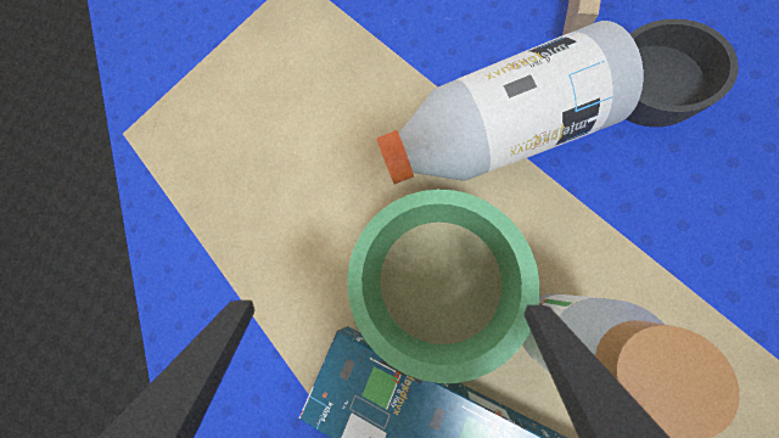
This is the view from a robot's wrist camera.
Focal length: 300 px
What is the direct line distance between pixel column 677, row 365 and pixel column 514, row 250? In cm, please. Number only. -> 6.6
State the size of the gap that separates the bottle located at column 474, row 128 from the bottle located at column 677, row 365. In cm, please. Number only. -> 7.6
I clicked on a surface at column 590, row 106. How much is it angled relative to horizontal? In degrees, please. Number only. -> 50
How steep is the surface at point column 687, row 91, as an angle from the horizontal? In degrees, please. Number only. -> 0
